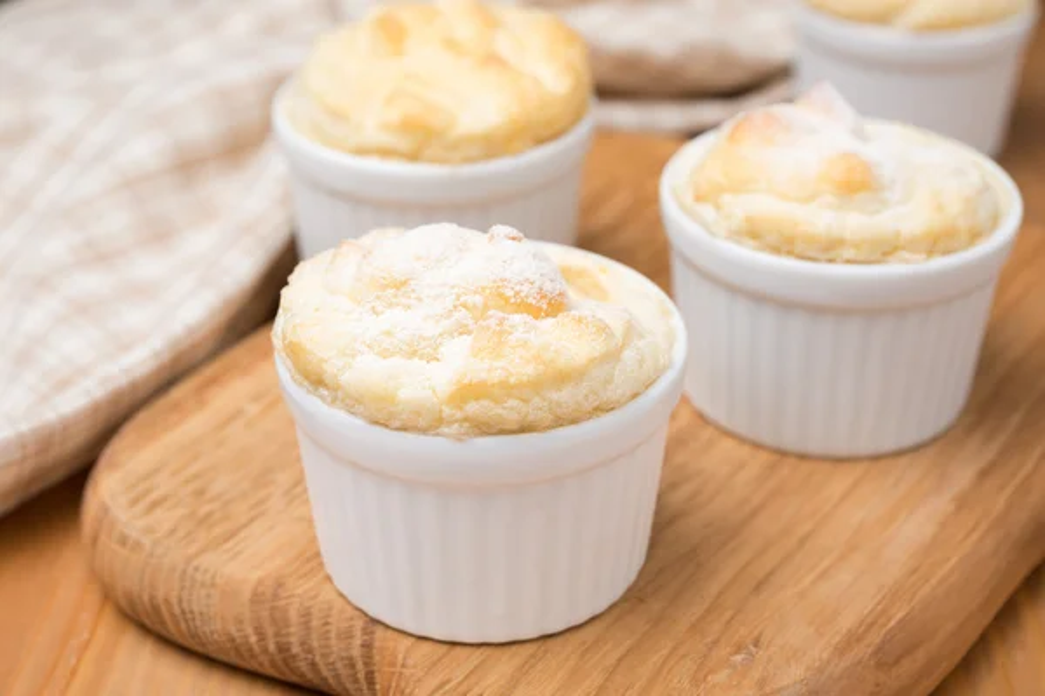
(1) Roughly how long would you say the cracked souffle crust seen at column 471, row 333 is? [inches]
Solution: 3.4
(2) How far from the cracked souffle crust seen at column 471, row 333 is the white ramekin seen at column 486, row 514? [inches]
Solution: 1.6
